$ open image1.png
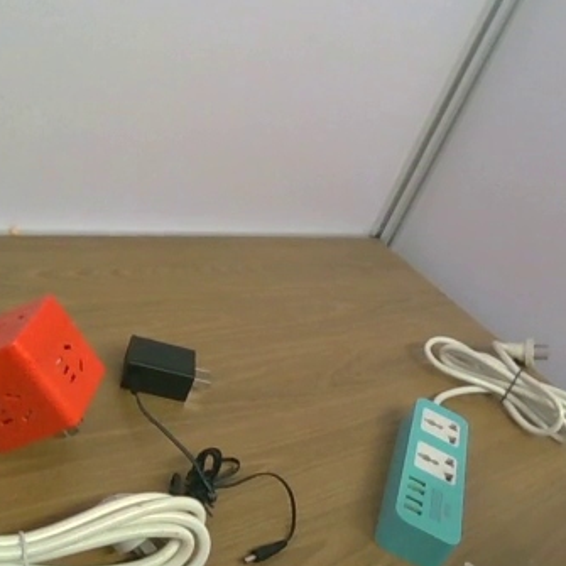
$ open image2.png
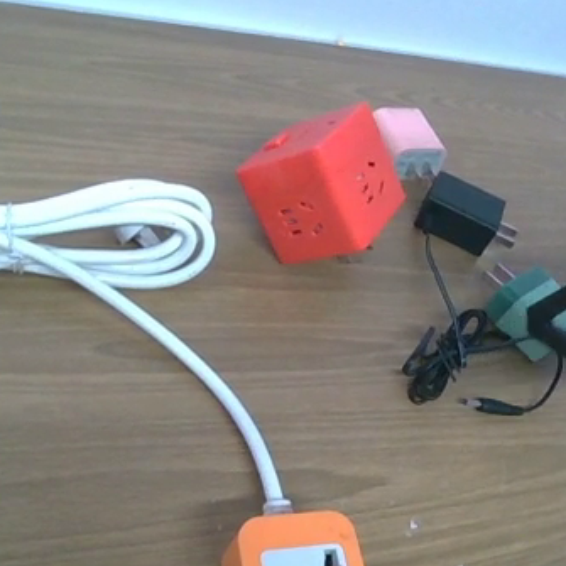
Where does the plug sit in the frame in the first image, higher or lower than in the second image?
lower
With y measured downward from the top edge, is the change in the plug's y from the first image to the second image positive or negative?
negative
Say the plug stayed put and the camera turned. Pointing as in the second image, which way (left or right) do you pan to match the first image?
right
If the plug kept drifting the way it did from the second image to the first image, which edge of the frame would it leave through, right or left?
left
